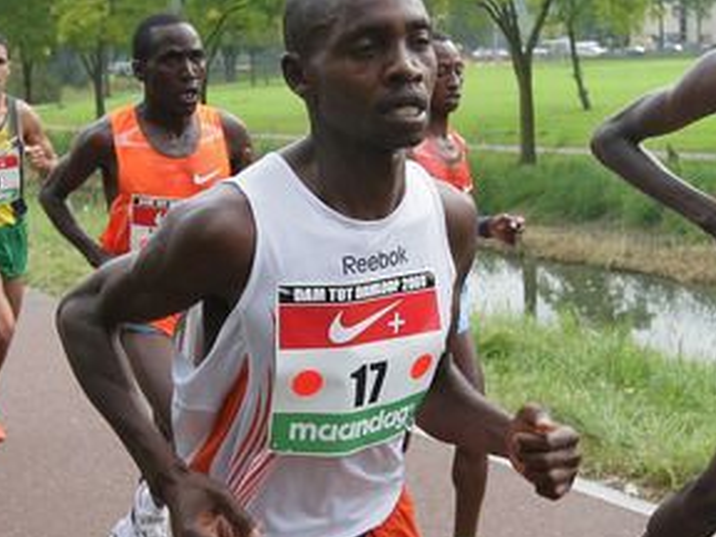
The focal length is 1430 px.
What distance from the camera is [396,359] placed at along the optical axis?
8.93 ft

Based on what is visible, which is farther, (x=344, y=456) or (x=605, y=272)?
(x=605, y=272)

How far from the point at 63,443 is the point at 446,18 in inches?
870

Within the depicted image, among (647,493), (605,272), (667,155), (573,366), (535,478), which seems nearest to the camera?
(535,478)

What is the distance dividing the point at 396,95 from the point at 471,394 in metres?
0.75

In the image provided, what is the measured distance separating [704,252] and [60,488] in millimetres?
13763

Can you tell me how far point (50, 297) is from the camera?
1317 cm

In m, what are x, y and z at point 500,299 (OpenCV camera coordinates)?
(1.73, 0.38, 17.44)

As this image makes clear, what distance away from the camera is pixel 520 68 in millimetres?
28643

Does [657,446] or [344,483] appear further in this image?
[657,446]

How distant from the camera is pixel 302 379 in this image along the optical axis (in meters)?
2.62

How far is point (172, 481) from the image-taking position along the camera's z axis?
2586 mm

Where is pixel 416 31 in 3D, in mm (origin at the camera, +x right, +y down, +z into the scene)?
(102, -417, 2571)

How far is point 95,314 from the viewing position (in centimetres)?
281

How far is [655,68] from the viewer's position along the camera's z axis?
74.8 meters

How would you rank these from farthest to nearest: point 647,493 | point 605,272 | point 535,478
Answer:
1. point 605,272
2. point 647,493
3. point 535,478

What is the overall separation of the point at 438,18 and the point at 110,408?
2602 cm

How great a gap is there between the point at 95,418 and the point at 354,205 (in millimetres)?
6225

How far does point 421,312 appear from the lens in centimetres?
275

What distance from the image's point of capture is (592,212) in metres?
22.8

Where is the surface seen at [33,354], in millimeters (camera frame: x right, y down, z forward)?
(-2407, 635, 10535)

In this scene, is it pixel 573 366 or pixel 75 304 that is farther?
pixel 573 366

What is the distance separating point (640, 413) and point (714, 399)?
71cm
